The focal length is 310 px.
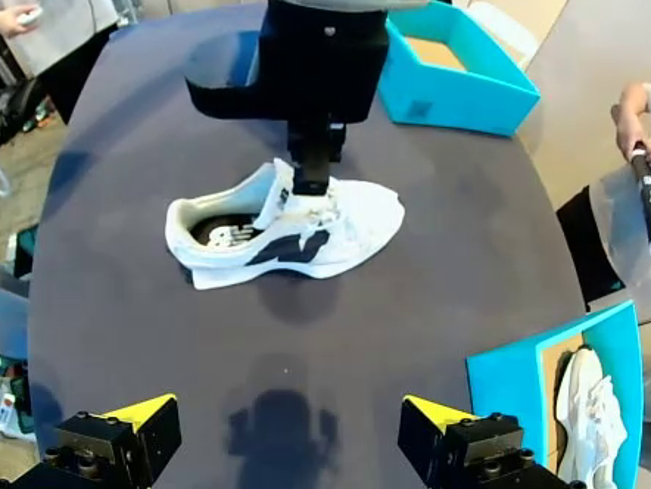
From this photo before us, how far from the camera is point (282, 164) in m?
0.318

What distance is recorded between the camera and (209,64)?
0.514 ft

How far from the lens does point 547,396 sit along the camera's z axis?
0.365 meters

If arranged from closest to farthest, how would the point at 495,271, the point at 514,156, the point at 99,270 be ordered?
the point at 99,270
the point at 495,271
the point at 514,156

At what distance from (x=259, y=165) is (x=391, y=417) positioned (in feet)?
1.294

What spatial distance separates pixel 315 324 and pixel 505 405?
25.9 cm

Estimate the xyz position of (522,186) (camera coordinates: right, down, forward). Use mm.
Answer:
(397, -130, 530)

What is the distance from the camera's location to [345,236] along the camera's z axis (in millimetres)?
364

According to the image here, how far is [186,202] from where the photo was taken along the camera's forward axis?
0.298m

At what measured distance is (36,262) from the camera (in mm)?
338

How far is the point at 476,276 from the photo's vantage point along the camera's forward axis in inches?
16.93

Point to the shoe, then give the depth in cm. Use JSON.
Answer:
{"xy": [299, 239], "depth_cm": 33.5}

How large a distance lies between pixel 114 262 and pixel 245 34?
0.351 metres

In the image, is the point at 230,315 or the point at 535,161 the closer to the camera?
the point at 230,315

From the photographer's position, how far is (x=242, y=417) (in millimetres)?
311

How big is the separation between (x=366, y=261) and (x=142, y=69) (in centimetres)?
64.2

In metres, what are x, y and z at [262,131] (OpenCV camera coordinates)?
(-0.097, -0.187, 0.480)

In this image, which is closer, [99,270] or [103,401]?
[103,401]
